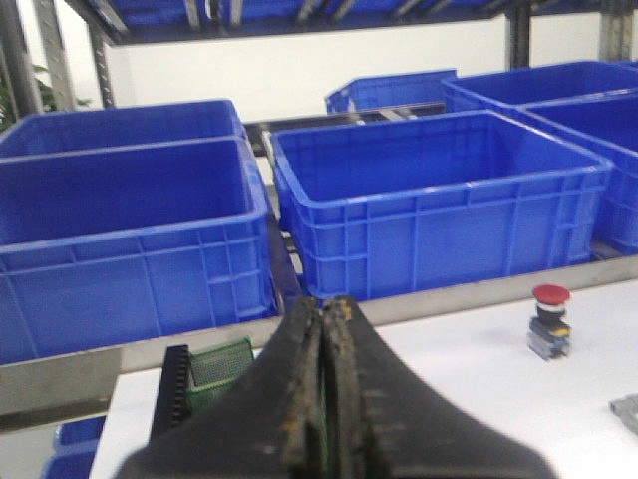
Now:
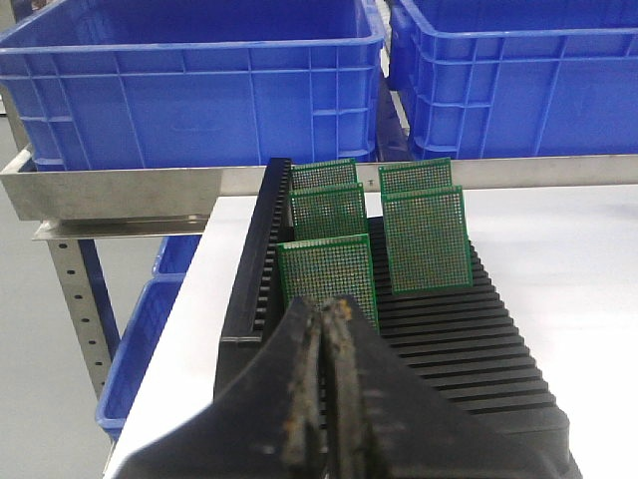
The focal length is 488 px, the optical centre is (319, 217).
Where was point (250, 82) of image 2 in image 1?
[143, 263]
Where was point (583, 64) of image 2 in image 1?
[436, 214]
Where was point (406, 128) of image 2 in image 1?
[300, 273]
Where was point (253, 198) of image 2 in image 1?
[157, 370]
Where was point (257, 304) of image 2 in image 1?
out of view
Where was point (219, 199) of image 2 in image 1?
[121, 377]
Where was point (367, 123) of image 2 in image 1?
[261, 282]
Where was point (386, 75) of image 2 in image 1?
[278, 217]
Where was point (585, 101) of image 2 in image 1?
[445, 241]
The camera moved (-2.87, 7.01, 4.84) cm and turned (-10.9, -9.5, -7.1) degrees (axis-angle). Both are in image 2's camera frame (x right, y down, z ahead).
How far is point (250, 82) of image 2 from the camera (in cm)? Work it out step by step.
In image 1: (143, 263)
Lens distortion: small
With the camera's turn undone = (143, 263) rotated by (10.9, 9.5, 7.1) degrees = (231, 154)
Parallax in y = 154 - 82 = 72 px
Pixels from centre = 154 - 217 = -63 px
Depth = (focal length * move down - pixels from centre * move ahead) / parallax = (488 * 7.01 - (-63) * 4.84) / 72 = (3420.88 - (-304.92)) / 72 = 3725.8 / 72 = 51.7 cm
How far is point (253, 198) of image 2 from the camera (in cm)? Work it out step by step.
In image 1: (157, 370)
Lens distortion: small
With the camera's turn undone = (157, 370) rotated by (10.9, 9.5, 7.1) degrees = (236, 254)
Parallax in y = 254 - 198 = 56 px
Pixels from centre = 254 - 217 = 37 px
Depth = (focal length * move down - pixels from centre * move ahead) / parallax = (488 * 7.01 - 37 * 4.84) / 56 = (3420.88 - 179.08) / 56 = 3241.8 / 56 = 57.9 cm
